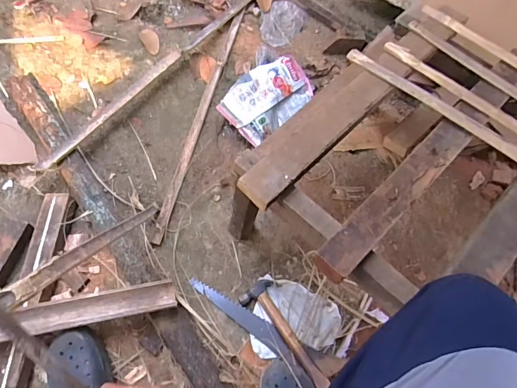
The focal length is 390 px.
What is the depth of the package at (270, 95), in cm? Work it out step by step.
Edges: (232, 125), (300, 66)
Actual size ≈ 24.0 cm
Apparent size = √((300 − 232)² + (125 − 66)²) = 90 px
Distance = focal length × actual size ÷ apparent size = 390 × 24.0 ÷ 90 = 104.0 cm
